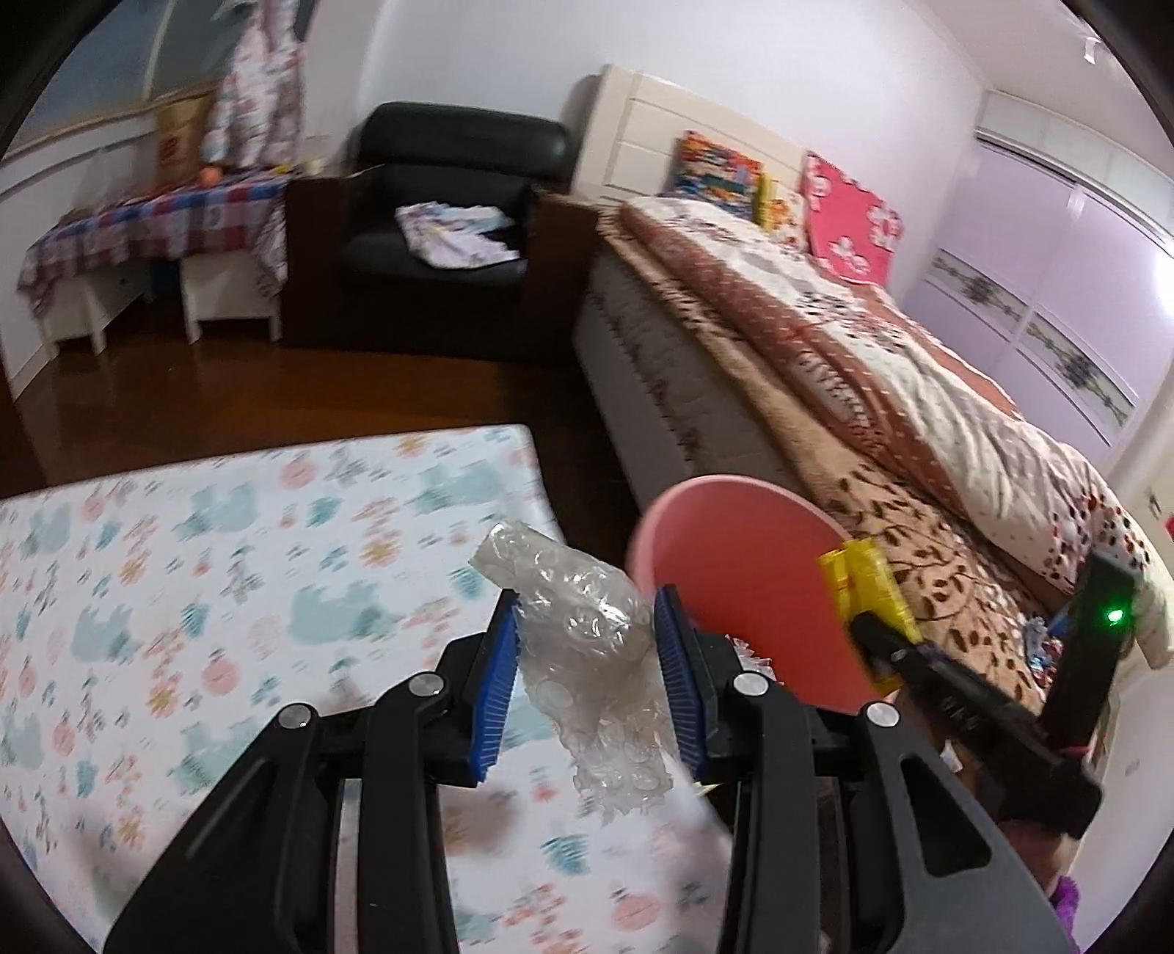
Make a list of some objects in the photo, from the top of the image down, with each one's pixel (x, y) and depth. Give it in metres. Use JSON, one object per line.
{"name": "black leather armchair", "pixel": [409, 153], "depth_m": 1.181}
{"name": "colorful patterned pillow", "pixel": [723, 177], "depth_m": 1.430}
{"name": "colorful patterned pillow", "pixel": [781, 211], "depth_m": 1.558}
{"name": "pink pillow", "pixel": [851, 230], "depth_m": 1.724}
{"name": "white folded cloth", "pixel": [442, 235], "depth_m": 1.060}
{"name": "bed", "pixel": [657, 360], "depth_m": 0.874}
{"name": "pink plastic bucket", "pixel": [741, 554], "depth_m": 0.383}
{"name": "floral blanket", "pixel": [962, 594], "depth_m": 0.358}

